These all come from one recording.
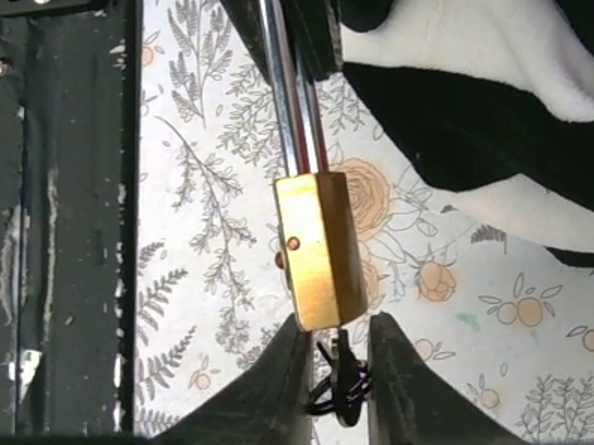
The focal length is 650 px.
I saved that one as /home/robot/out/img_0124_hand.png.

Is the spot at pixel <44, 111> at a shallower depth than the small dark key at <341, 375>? no
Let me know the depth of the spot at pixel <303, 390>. around 10.5 centimetres
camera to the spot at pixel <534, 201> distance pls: around 24.8 centimetres
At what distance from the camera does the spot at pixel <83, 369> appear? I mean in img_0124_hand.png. around 34.5 centimetres
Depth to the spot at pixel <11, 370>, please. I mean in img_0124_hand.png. around 35.5 centimetres
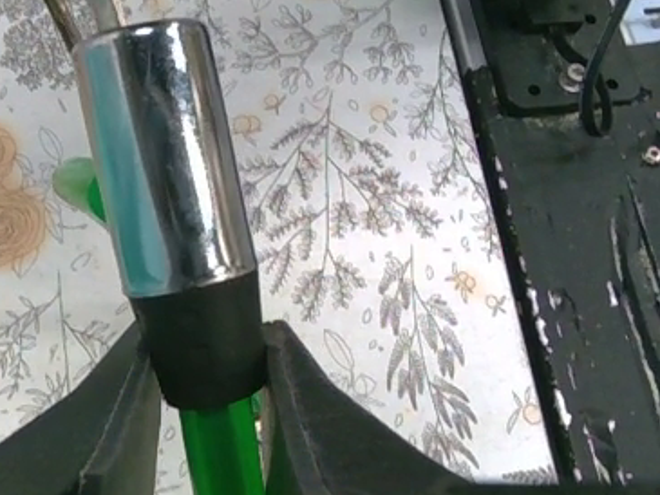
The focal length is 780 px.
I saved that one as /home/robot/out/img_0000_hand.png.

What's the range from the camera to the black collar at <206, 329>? around 11.4 centimetres
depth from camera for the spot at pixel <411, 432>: around 34.0 centimetres
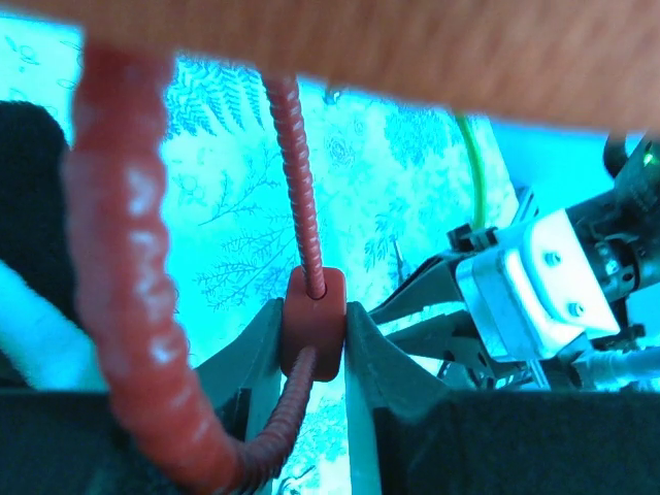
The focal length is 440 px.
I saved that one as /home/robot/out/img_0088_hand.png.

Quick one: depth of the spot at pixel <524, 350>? around 16.4 centimetres
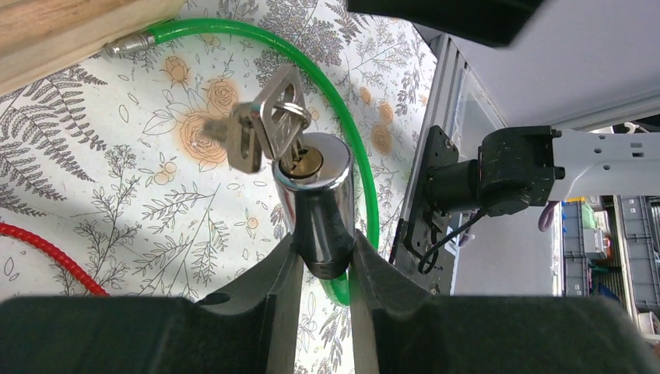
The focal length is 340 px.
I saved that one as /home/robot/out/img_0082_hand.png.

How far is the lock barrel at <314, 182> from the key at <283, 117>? around 2.1 centimetres
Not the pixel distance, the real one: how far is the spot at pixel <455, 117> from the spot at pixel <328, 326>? around 40.3 centimetres
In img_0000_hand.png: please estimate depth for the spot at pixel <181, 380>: around 11.7 centimetres
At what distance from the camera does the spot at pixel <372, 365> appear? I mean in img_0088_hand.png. around 8.6 centimetres
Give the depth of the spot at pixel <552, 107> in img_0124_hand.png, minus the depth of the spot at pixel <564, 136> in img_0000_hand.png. -18.9 centimetres
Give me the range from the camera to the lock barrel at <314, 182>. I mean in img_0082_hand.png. around 9.8 centimetres
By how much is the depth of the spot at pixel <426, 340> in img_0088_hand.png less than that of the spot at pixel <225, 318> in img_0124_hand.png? 6.4 centimetres
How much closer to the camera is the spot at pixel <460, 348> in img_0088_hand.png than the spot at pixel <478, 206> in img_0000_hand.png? 14.7 centimetres
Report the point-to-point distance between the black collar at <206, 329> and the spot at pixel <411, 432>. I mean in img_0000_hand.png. around 24.2 centimetres
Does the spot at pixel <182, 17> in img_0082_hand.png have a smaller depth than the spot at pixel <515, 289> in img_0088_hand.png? no
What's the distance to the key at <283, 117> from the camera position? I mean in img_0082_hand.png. around 8.7 centimetres
